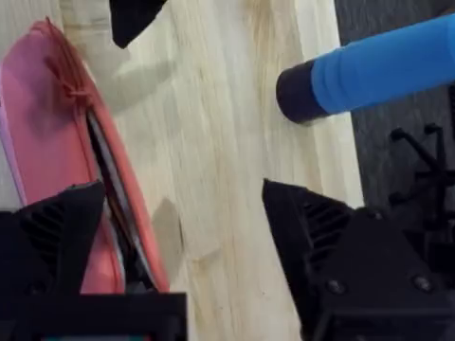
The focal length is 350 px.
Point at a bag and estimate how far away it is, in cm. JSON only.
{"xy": [41, 142], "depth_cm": 24.5}
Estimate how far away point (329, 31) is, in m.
0.51
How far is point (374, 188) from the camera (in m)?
2.01
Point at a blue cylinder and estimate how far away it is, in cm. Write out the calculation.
Location: (380, 62)
Endpoints: (372, 36), (390, 99)
Size in the image = sqrt((390 - 372)^2 + (99 - 36)^2) = 66 px
Real size: about 6.6 cm
Distance from the camera = focal length * real size / size in the image = 350 * 6.6 / 66 = 35.0 cm
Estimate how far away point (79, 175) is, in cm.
23.1
